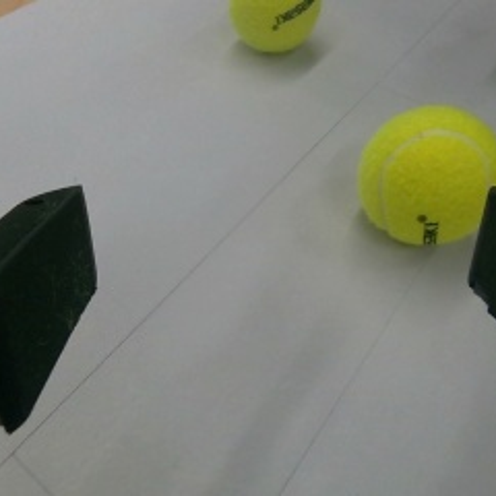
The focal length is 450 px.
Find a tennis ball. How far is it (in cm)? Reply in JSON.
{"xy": [432, 158], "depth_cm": 19.0}
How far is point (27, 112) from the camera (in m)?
0.297
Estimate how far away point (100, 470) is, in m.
0.167
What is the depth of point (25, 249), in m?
0.074
